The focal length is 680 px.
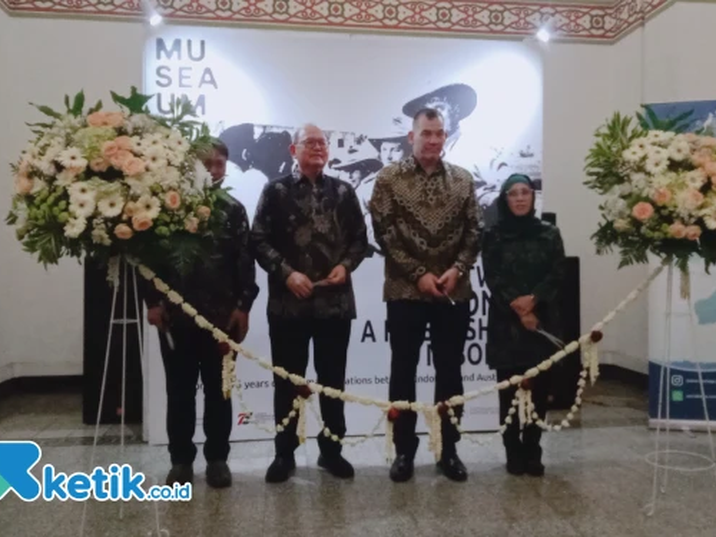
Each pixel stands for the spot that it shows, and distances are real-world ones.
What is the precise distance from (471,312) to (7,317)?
129 inches

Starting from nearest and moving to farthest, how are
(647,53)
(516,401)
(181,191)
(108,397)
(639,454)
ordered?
(181,191), (516,401), (639,454), (108,397), (647,53)

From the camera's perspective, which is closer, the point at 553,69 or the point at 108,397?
the point at 108,397

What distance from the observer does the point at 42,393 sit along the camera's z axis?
16.0ft

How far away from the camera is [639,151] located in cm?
260

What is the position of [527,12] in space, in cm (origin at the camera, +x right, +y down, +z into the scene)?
(128, -193, 508)

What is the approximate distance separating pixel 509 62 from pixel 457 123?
0.46 m

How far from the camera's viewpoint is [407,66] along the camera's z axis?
12.5 feet

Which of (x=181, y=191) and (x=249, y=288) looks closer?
(x=181, y=191)

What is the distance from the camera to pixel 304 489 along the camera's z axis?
113 inches

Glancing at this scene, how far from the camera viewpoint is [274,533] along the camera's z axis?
2420mm

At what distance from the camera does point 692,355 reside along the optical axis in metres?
3.75

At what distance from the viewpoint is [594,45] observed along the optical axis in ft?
17.1

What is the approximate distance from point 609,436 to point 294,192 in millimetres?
2206

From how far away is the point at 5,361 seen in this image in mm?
4785

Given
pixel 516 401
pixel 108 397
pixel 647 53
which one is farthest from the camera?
pixel 647 53

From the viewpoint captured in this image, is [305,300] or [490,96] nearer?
[305,300]

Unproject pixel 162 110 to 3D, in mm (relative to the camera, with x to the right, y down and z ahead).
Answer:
(-1030, -830, 3597)

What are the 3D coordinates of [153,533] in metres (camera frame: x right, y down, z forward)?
(-0.72, 0.94, 2.42)

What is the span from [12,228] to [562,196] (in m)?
4.06

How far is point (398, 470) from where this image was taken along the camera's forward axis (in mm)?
2963

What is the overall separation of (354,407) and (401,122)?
5.29ft

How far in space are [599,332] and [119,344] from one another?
2690 mm
